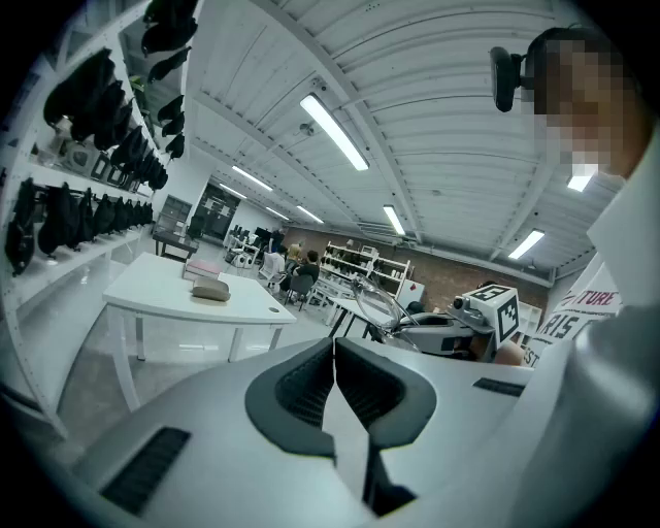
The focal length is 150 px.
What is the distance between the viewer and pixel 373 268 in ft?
14.447

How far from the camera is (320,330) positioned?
265.4 centimetres

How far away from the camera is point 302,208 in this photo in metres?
4.809

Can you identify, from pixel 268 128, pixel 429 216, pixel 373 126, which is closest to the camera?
pixel 373 126

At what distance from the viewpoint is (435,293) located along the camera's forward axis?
3.686 meters

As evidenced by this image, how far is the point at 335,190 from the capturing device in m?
3.669

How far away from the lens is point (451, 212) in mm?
2523

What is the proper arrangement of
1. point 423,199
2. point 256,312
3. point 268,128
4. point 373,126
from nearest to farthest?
point 256,312
point 373,126
point 268,128
point 423,199

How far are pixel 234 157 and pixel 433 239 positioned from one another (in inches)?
235.31

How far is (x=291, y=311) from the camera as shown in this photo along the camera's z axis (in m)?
2.939

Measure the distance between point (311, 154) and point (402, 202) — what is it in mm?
1922

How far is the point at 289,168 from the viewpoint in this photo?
130.92 inches

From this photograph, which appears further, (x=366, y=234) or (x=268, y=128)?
(x=366, y=234)

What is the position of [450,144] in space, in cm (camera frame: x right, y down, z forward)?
(141.0, -140.3, 130.4)

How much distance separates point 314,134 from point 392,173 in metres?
1.372

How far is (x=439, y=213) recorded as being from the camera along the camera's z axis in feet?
9.029

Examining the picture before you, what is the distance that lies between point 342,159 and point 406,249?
311.5cm

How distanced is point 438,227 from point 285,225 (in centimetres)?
474.3

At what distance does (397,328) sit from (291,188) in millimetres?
4966

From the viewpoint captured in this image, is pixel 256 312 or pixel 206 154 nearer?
pixel 256 312

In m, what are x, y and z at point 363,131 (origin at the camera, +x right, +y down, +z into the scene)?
(0.379, -1.537, 1.477)

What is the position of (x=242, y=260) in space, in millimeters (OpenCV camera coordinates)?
(-2666, -81, 4348)

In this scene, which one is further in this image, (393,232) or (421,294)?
(393,232)
